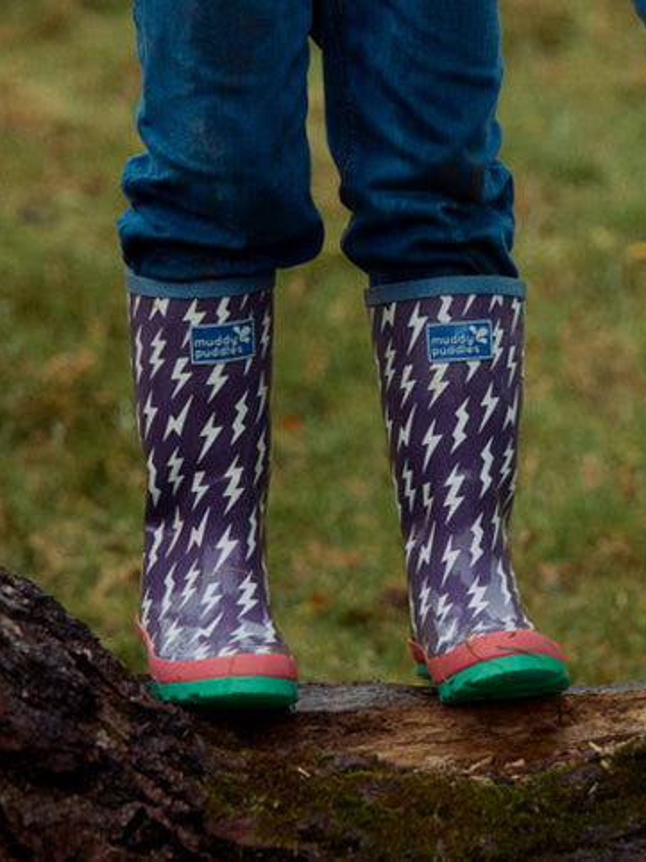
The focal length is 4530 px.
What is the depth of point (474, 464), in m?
2.817
